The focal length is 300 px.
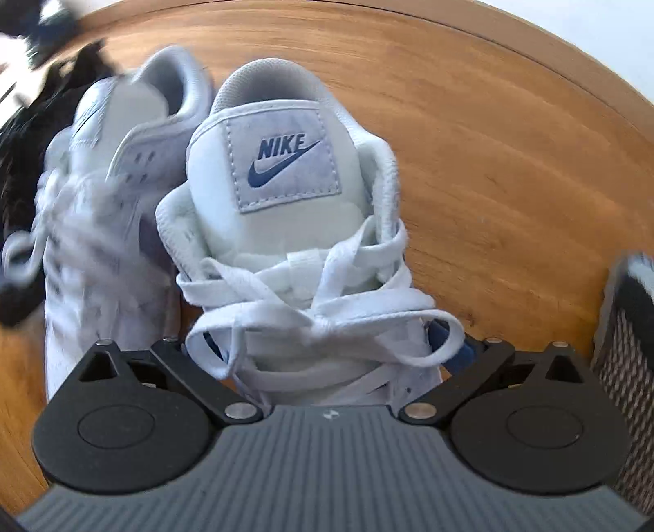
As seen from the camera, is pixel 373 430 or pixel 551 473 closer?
pixel 551 473

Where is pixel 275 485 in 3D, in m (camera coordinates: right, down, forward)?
(-0.010, 0.037, 0.043)

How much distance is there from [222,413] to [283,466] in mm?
22

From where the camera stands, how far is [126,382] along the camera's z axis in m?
0.065

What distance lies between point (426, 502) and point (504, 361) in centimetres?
5.7

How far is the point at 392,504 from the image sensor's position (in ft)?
0.127

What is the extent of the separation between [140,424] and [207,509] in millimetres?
28

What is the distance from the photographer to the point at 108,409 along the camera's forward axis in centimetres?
5.4

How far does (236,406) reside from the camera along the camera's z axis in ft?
0.213

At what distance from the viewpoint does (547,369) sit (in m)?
0.071

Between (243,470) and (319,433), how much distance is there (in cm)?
1.8

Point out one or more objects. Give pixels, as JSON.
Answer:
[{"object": "white sneaker", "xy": [285, 196]}]

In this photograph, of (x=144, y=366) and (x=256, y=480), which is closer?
(x=256, y=480)

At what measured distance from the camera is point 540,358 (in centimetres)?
7.8

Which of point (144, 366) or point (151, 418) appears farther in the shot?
point (144, 366)

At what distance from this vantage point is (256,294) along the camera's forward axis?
87 millimetres

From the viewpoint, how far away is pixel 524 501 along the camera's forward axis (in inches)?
1.31

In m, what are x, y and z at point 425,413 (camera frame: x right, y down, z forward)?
(0.022, 0.033, 0.063)
